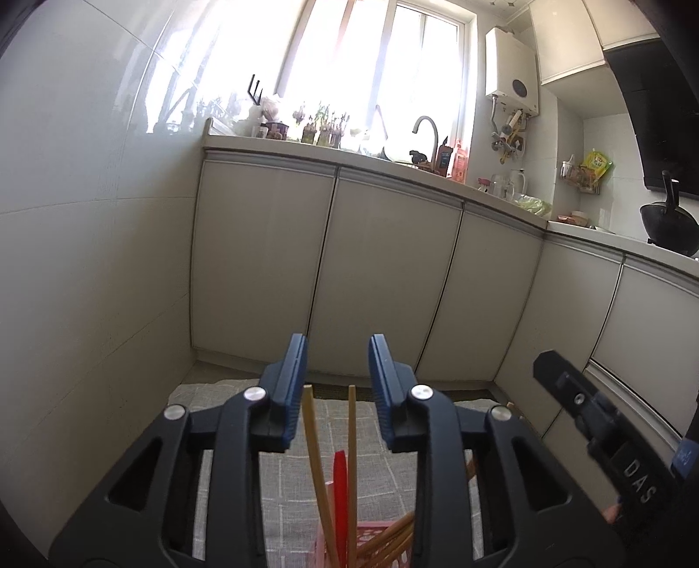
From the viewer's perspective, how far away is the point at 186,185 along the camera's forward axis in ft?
1.948

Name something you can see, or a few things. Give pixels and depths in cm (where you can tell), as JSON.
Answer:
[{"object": "pink plastic lattice basket", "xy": [371, 540]}, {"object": "grey checked cloth", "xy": [385, 472], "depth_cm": 30.2}, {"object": "red plastic utensil", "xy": [340, 485]}, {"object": "tap", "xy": [436, 137], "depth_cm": 105.0}, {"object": "wooden chopsticks", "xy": [316, 455]}]

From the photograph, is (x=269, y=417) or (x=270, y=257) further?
(x=270, y=257)

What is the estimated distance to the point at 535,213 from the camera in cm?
97.1

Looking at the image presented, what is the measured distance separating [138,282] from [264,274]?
361mm

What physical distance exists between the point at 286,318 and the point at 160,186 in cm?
50.9

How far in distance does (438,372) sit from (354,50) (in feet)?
5.329

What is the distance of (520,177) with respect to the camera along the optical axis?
1.160 meters

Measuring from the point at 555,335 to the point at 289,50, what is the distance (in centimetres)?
173.6

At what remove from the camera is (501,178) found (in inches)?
47.35

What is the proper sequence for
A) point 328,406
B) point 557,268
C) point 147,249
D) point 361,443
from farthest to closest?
1. point 557,268
2. point 147,249
3. point 328,406
4. point 361,443

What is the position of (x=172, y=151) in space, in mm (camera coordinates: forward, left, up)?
(484, 360, 282)

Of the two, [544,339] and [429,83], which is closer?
[544,339]

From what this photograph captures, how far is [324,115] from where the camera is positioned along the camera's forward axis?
1.155 metres

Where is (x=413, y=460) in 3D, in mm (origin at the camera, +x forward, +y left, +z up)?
(325, -111, -259)

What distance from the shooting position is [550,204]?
104.3 centimetres

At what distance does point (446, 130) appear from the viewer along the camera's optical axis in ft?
4.144

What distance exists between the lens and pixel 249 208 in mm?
706
